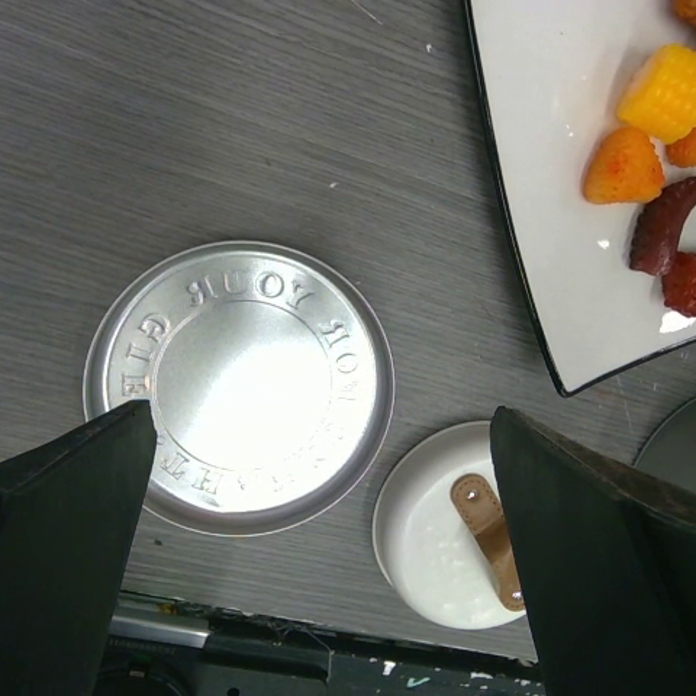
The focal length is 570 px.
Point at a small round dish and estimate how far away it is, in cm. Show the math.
Pixel: (431, 558)
Endpoints: (423, 441), (457, 628)
Apparent span = √((457 − 423)² + (628 − 441)²) = 190 px
Real span ≈ 9.8 cm
Distance from the camera = focal length × real span ÷ apparent span = 570 × 9.8 ÷ 190 = 29.4 cm
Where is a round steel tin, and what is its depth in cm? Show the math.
Pixel: (257, 354)
Endpoints: (162, 263), (324, 508)
Apparent span = √((324 − 162)² + (508 − 263)²) = 294 px
Real span ≈ 14.2 cm
Distance from the camera = focal length × real span ÷ apparent span = 570 × 14.2 ÷ 294 = 27.5 cm
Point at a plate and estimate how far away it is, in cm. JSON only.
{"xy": [556, 61], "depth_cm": 24.7}
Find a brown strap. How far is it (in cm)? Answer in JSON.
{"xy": [476, 500], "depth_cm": 26.9}
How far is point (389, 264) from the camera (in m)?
0.267
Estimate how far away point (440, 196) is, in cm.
26.4
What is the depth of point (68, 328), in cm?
24.9
